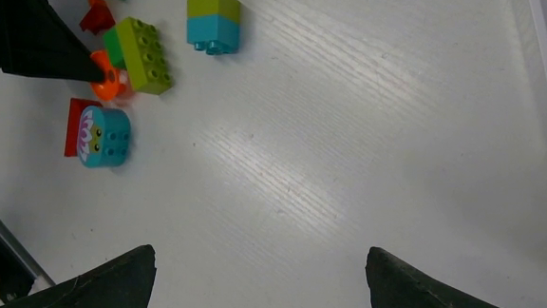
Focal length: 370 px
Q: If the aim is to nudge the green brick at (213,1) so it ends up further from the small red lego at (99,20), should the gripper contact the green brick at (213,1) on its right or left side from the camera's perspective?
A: Left
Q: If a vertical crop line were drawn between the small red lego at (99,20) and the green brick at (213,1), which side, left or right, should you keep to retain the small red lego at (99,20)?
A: Left
